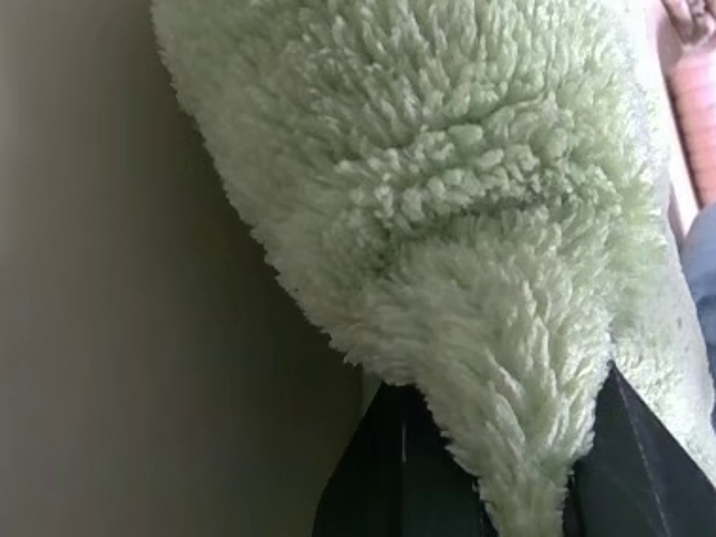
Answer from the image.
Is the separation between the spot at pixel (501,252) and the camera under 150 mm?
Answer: Yes.
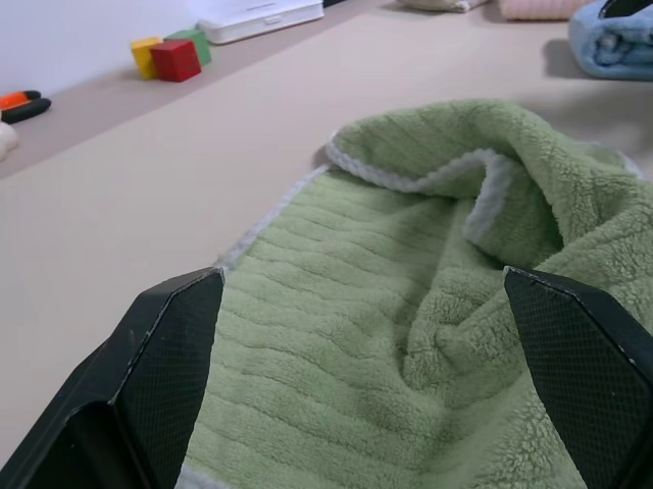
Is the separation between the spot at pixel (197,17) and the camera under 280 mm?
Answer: No.
